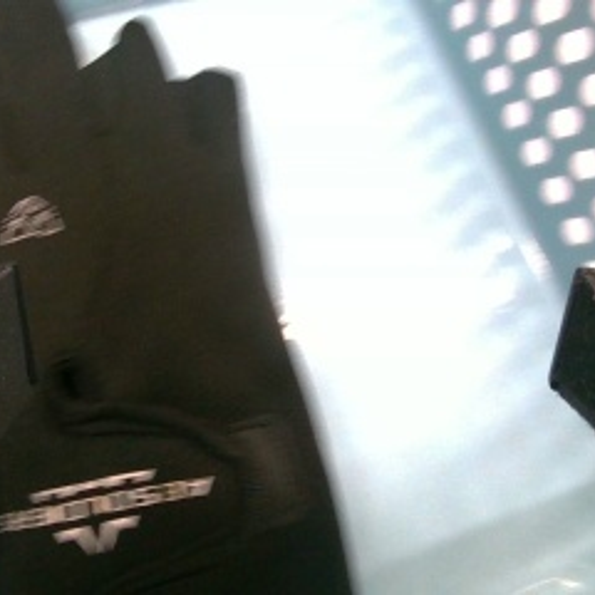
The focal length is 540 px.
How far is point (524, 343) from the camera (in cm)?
17.6
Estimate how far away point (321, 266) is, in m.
0.180
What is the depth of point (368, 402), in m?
0.167
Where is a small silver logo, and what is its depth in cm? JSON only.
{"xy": [33, 219], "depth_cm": 15.5}
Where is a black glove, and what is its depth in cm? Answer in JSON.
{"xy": [149, 489], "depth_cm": 13.9}
